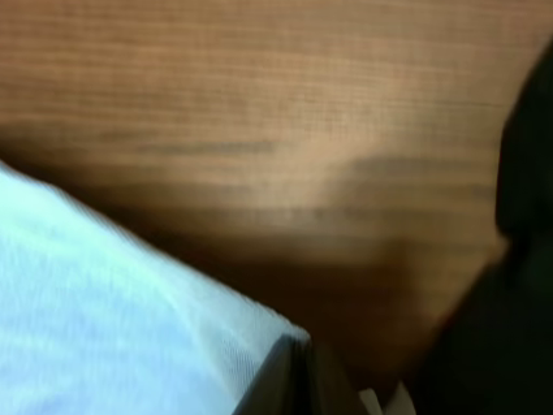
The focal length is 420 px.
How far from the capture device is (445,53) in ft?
0.51

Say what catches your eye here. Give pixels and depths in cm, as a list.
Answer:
- blue cloth (46, 288): 17.5 cm

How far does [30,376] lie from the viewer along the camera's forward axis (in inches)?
7.05

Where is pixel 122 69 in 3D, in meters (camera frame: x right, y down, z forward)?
(-0.063, -0.057, 0.178)

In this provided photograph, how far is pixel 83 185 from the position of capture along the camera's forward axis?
0.606ft

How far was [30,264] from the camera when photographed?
0.18m

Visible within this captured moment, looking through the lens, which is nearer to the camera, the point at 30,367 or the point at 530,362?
the point at 530,362

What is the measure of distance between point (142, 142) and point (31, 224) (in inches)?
2.14

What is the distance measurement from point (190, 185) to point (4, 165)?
77mm

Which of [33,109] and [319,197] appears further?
[33,109]

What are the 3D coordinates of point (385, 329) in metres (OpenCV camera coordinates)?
(0.043, 0.048, 0.164)

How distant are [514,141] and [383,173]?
4.9 cm

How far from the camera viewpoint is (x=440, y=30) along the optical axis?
6.05 inches

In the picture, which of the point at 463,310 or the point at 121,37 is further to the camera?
the point at 121,37

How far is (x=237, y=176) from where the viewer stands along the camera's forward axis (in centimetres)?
17.2

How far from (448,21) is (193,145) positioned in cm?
10.9

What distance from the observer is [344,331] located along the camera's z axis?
0.548ft

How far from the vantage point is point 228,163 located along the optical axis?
0.565 feet
